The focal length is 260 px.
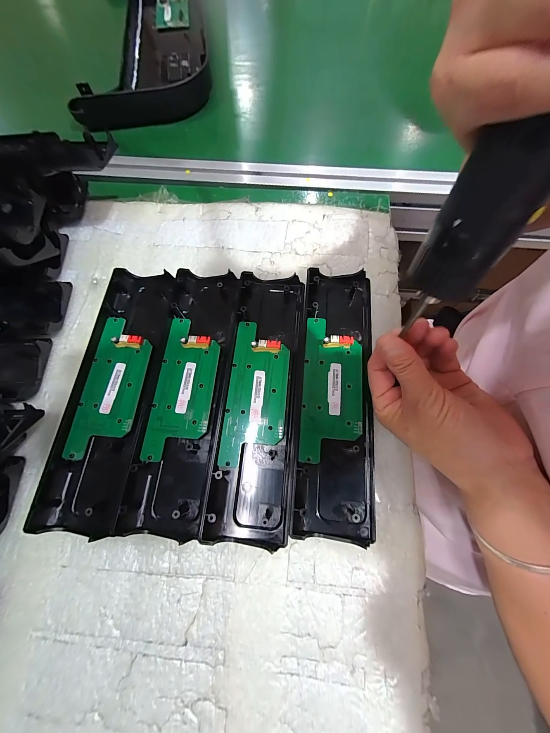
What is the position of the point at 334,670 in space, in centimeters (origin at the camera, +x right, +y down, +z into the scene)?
(4.3, 21.9, 18.8)

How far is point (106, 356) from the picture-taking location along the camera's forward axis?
0.847 ft

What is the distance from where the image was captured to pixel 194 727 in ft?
0.59

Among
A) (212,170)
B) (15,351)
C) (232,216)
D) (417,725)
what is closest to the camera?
(417,725)

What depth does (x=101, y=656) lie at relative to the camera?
0.19 m

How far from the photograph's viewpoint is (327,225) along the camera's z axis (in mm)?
317

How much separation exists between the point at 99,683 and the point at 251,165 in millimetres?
544

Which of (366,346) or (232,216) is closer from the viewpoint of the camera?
(366,346)

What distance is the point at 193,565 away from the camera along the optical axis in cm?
20.9

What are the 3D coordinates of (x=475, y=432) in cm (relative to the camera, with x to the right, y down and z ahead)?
(11.9, 3.9, 15.4)

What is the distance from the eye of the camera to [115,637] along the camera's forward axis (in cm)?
19.7

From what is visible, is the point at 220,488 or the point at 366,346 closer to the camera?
the point at 220,488

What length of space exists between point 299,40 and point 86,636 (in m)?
0.86

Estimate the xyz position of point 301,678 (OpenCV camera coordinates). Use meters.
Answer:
(0.019, 0.223, 0.186)

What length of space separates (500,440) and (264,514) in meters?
0.17

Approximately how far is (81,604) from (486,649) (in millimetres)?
1197

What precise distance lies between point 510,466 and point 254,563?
0.19m

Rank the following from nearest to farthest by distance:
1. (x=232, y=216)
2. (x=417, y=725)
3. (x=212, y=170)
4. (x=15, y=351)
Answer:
(x=417, y=725)
(x=15, y=351)
(x=232, y=216)
(x=212, y=170)

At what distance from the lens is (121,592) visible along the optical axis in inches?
8.08

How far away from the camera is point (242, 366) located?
0.25 m

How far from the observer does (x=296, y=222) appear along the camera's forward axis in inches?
12.55

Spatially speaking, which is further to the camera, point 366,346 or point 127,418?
point 366,346

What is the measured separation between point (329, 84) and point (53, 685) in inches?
31.08
